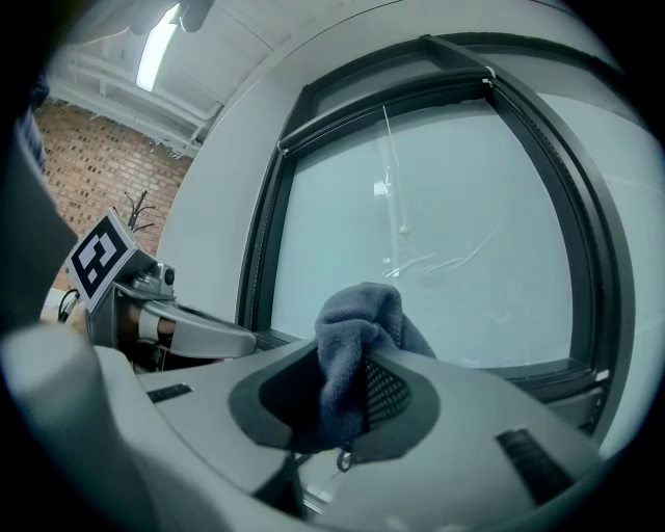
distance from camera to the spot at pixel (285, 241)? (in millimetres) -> That's 553 mm.
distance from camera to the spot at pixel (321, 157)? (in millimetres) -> That's 558 mm.
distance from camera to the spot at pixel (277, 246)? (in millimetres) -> That's 552 mm.
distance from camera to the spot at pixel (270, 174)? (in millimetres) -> That's 592 mm.
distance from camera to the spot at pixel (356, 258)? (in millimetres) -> That's 379 mm.
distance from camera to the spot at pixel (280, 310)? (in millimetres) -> That's 489 mm.
